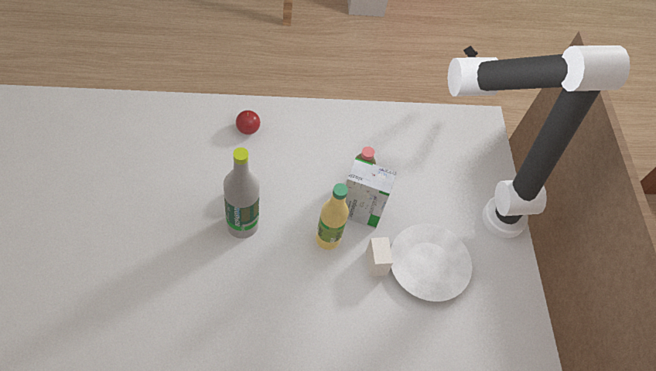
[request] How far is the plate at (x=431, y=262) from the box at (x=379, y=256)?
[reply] 0.16m
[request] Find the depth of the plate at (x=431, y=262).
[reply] 1.41m
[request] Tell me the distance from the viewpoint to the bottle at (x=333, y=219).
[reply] 1.27m
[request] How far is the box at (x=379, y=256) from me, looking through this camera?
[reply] 1.32m
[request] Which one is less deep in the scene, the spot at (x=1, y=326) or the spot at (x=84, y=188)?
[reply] the spot at (x=1, y=326)
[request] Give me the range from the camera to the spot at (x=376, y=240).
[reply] 1.34m
